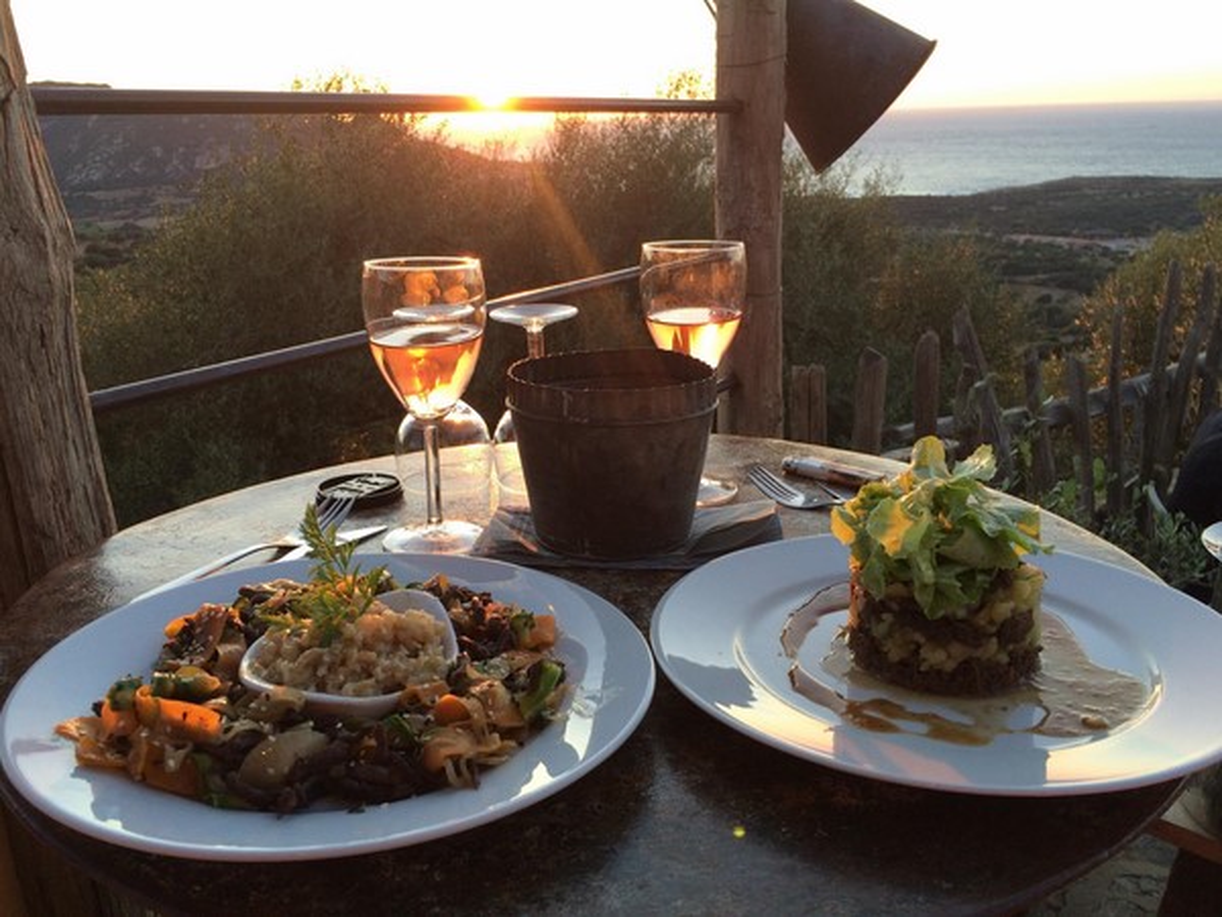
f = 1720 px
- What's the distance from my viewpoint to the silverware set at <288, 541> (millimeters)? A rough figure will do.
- About 932 millimeters.
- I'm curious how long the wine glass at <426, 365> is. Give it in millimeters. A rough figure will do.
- About 161 millimeters.
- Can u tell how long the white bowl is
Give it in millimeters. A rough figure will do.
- About 87 millimeters.
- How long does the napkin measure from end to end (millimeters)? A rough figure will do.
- About 164 millimeters.
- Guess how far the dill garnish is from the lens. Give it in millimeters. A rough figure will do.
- About 774 millimeters.
